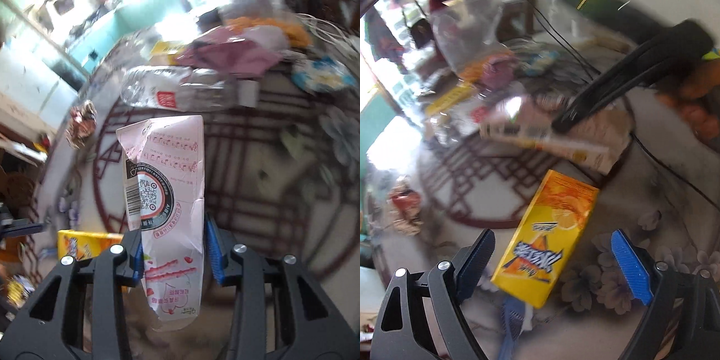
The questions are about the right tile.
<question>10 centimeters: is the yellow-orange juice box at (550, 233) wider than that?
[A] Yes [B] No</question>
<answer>[B] No</answer>
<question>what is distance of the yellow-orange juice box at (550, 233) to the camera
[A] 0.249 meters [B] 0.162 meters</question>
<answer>[B] 0.162 meters</answer>
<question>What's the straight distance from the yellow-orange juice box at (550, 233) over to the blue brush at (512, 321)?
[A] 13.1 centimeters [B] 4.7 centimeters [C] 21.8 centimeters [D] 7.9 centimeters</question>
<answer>[A] 13.1 centimeters</answer>
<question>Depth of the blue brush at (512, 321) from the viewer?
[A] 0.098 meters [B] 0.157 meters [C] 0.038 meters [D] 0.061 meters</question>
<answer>[B] 0.157 meters</answer>
